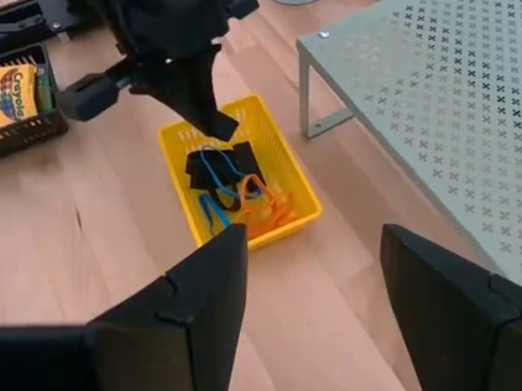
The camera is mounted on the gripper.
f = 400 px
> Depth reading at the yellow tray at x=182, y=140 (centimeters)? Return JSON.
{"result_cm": 41.9}
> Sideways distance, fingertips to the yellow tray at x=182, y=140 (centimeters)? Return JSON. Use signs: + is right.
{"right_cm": -11.4}
